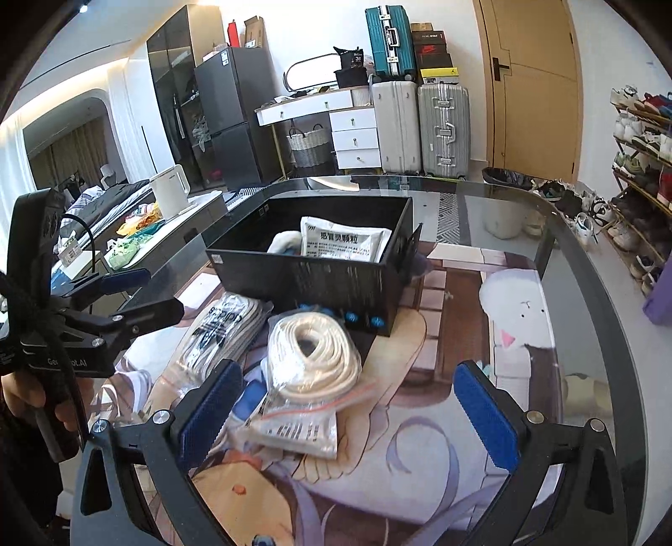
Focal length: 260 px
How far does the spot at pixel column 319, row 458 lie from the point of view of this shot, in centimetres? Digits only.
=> 14.1
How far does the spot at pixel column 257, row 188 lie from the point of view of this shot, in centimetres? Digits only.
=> 211.8
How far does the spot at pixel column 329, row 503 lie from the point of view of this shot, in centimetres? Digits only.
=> 11.7
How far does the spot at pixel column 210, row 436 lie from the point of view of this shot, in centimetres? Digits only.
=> 6.9
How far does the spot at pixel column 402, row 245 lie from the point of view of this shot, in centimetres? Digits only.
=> 21.1
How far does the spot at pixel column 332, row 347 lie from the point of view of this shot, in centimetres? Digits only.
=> 18.0
